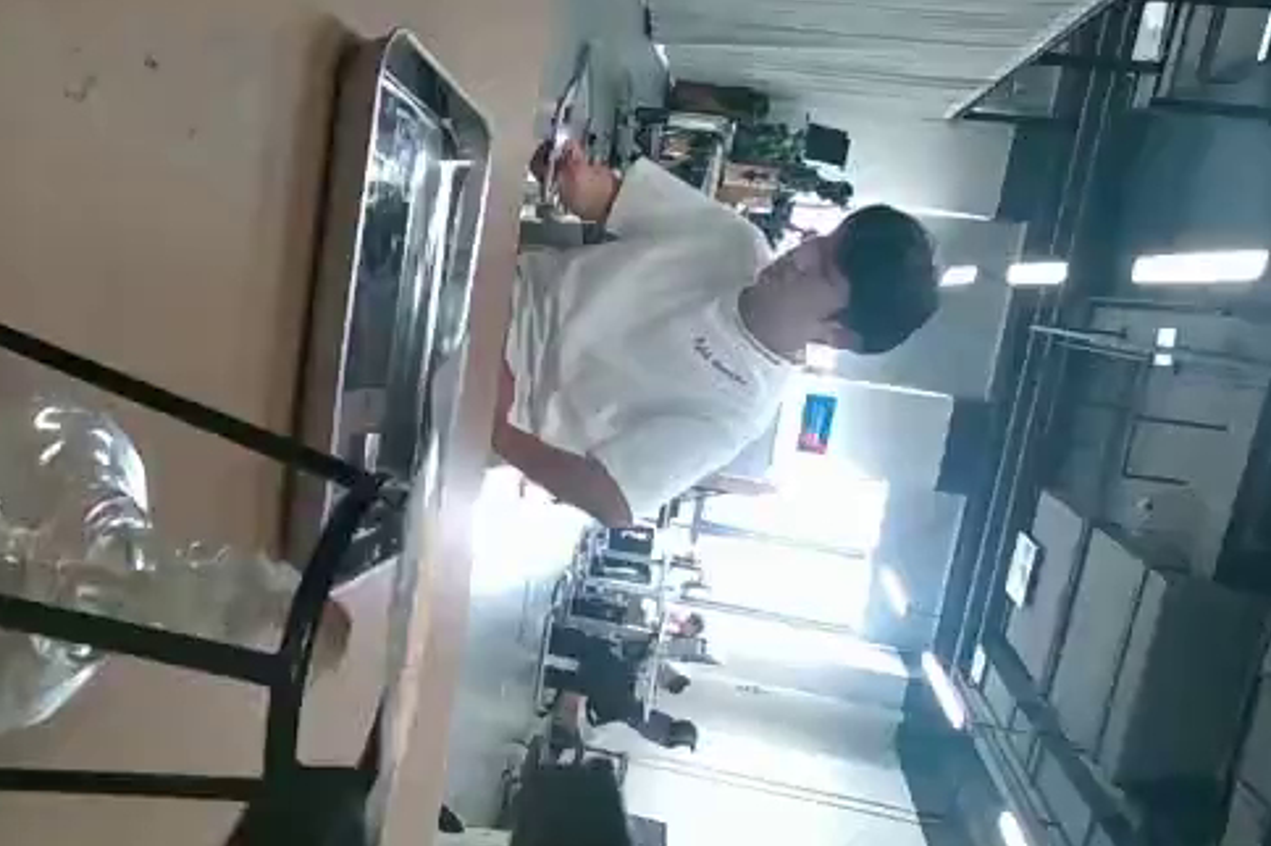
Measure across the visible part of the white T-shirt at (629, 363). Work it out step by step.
Actual size: about 46.6 cm
Endpoints: (567, 450), (737, 213)
Apparent size = sqrt((737 - 567)^2 + (450 - 213)^2) = 292 px
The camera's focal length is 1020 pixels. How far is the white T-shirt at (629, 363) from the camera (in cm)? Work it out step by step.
Depth = focal length * actual size / apparent size = 1020 * 46.6 / 292 = 162.8 cm
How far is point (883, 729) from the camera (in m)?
5.91
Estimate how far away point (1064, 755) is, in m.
5.00
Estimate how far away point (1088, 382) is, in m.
5.42
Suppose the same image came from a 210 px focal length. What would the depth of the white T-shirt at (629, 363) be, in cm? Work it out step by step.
Depth = focal length * actual size / apparent size = 210 * 46.6 / 292 = 33.5 cm
